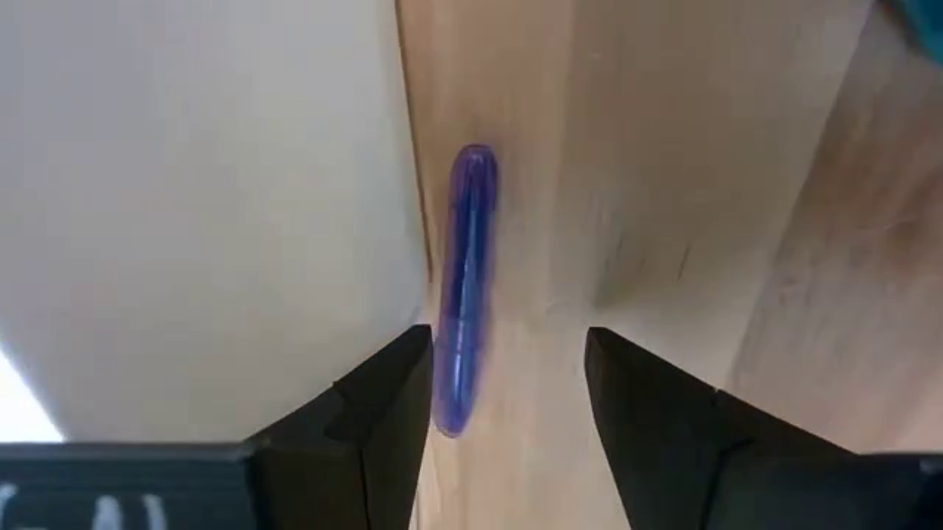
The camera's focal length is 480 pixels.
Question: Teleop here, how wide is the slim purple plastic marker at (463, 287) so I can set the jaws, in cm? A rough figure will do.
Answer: 1 cm

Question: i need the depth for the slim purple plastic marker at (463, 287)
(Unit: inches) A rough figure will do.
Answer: 5 in

